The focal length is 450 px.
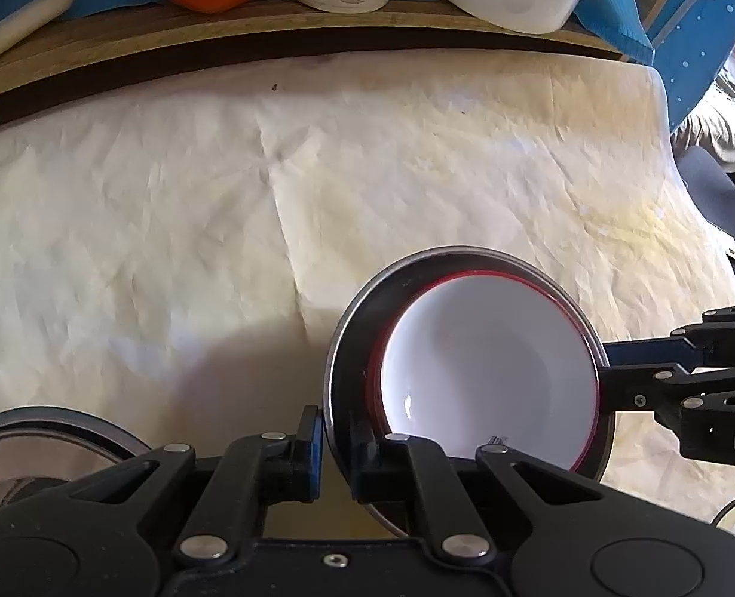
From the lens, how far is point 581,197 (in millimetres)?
282

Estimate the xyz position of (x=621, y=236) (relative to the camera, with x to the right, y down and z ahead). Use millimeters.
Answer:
(177, -44, 273)

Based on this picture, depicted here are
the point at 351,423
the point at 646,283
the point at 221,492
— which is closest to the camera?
the point at 221,492

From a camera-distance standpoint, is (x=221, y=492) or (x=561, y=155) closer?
(x=221, y=492)

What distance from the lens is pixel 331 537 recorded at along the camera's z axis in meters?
0.171

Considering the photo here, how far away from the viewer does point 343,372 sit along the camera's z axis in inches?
5.77

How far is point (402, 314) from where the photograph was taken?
0.151 m

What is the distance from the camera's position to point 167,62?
24.1 cm

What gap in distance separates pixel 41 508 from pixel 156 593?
3.1 cm

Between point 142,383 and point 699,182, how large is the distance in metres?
1.225

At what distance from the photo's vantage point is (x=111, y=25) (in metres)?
0.191

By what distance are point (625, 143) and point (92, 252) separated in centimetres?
39.3

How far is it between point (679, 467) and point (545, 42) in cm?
31.6

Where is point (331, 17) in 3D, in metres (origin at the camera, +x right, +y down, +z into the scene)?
(-0.018, -0.167, 0.227)

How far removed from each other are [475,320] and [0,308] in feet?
0.766

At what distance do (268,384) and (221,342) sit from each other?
0.029 metres

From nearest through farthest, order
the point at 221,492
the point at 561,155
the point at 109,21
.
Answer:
the point at 221,492, the point at 109,21, the point at 561,155

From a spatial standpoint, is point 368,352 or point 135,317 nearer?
point 368,352

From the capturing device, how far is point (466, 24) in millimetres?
253

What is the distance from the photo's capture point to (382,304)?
158 mm

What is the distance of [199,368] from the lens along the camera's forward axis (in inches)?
7.46

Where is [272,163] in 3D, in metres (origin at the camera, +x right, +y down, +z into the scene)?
(-0.053, -0.077, 0.243)
